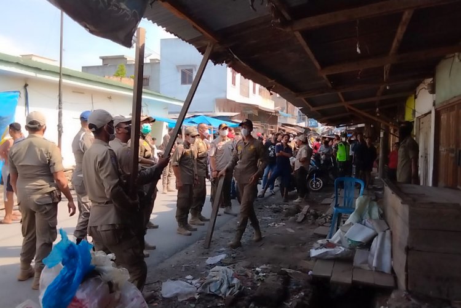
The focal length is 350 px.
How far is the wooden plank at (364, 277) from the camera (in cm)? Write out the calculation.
Edges: (352, 274), (374, 278)
True size ≈ 21.8 cm
Size in pixels = sqrt((374 - 352)^2 + (278 - 274)^2) = 22 px
Depth = focal length * true size / size in pixels = 350 * 21.8 / 22 = 346.8 cm
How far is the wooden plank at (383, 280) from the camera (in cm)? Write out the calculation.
Edges: (373, 278), (395, 281)
True size ≈ 20.9 cm
Size in pixels = sqrt((395 - 373)^2 + (281 - 278)^2) = 22 px
Depth = focal length * true size / size in pixels = 350 * 20.9 / 22 = 332.5 cm
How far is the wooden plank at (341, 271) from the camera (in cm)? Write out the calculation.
Edges: (341, 261), (341, 283)
True size ≈ 22.6 cm
Size in pixels = 283 - 261 = 22 px
Depth = focal length * true size / size in pixels = 350 * 22.6 / 22 = 359.5 cm
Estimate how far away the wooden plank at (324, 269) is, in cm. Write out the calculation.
Edges: (312, 268), (333, 268)
True size ≈ 22.0 cm
Size in pixels = 333 - 312 = 21 px
Depth = focal length * true size / size in pixels = 350 * 22.0 / 21 = 366.7 cm
